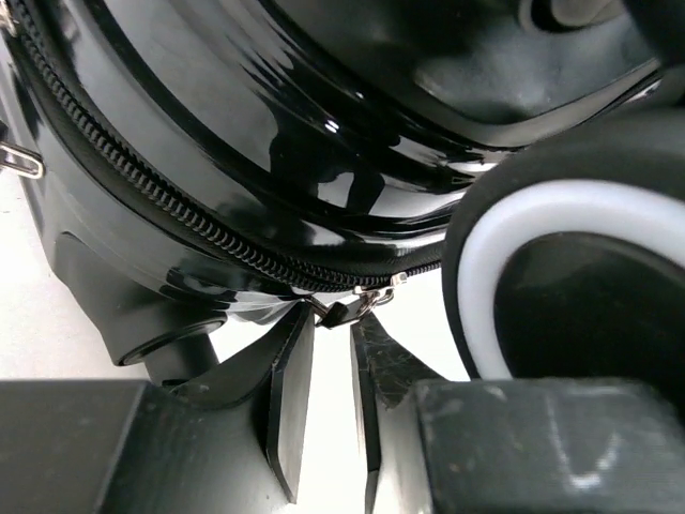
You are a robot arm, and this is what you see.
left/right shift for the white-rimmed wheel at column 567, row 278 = 3.6 cm to the right.
